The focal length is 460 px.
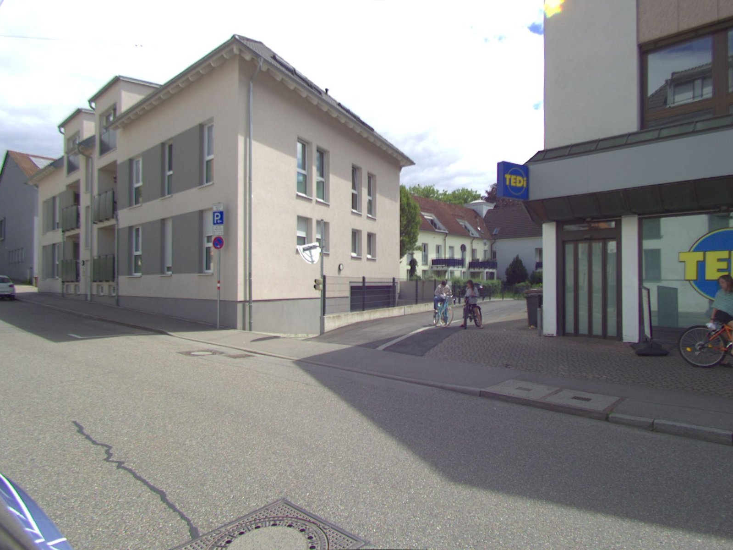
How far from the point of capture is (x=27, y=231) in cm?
4338

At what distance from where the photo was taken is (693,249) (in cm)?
830

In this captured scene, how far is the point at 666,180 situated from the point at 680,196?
1.38ft

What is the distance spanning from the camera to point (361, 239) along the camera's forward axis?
21.6 metres

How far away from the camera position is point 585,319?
32.2ft

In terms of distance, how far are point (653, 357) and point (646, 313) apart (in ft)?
5.04

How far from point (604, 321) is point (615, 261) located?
126 centimetres

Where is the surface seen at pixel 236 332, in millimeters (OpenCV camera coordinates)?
(-3788, 1639, 13526)

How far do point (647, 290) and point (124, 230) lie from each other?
20.3 metres

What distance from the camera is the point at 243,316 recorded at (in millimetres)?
14304

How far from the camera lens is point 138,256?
20718 mm

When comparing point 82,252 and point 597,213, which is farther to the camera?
point 82,252

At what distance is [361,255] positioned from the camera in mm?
21592

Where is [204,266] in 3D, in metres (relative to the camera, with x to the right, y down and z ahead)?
(-5.54, -0.30, 15.91)

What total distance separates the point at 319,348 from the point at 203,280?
22.7 feet

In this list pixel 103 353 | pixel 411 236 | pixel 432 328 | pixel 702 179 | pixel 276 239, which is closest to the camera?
pixel 702 179

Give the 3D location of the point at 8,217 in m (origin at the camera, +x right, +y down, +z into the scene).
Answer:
(-38.50, -6.06, 50.55)

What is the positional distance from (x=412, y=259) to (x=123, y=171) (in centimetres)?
2744

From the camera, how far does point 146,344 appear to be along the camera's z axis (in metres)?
11.3

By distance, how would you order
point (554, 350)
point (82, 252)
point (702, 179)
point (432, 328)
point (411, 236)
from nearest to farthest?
1. point (702, 179)
2. point (554, 350)
3. point (432, 328)
4. point (82, 252)
5. point (411, 236)

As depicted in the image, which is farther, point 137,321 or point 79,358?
point 137,321

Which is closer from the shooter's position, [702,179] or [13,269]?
[702,179]

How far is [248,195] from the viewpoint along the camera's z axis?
566 inches
